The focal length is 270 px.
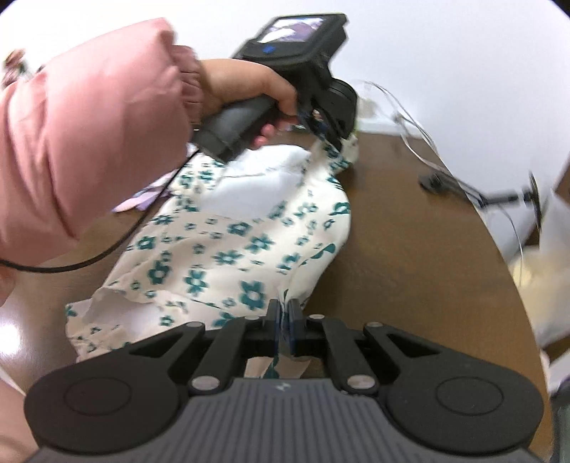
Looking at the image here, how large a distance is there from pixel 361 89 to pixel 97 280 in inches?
27.20

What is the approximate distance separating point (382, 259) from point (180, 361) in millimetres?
276

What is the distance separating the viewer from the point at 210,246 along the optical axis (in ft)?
1.08

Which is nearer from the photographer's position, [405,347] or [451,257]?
[405,347]

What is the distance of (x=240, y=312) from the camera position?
25.6 centimetres

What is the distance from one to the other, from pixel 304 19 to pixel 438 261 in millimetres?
314

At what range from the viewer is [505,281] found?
0.25 metres

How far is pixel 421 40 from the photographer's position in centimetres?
46.2

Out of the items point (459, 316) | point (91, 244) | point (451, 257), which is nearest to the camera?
point (459, 316)

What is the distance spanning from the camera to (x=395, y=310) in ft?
0.81

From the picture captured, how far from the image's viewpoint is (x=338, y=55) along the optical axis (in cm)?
54.3

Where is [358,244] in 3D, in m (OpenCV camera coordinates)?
(0.088, 0.004, 0.322)

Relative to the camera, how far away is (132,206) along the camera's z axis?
1.349 ft

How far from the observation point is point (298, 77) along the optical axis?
8.00 inches

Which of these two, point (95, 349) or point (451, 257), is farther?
point (451, 257)

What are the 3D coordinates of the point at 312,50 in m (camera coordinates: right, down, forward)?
(0.022, -0.161, 0.182)

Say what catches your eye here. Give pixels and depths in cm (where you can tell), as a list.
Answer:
- pink sleeve [89, 142]
- brown wooden table [410, 249]: 30.7 cm

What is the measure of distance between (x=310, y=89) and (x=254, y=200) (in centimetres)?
21.0
